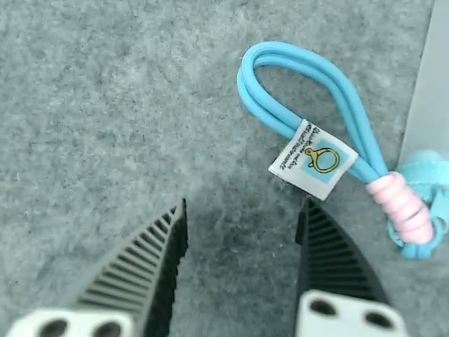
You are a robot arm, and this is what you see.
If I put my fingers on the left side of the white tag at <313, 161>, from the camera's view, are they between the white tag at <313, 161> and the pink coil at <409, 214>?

no

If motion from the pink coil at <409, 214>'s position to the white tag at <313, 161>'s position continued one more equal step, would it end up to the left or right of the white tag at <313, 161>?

left

